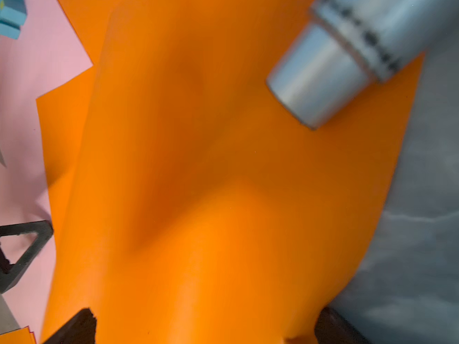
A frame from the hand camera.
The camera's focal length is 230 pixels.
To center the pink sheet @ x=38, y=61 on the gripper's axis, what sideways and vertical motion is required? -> 6.5 in left / 3.5 in up.
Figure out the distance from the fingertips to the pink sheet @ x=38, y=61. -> 10.5 in.
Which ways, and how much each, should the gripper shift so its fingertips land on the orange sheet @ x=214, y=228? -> 0.1 in right / 0.7 in up / 1.4 in forward.
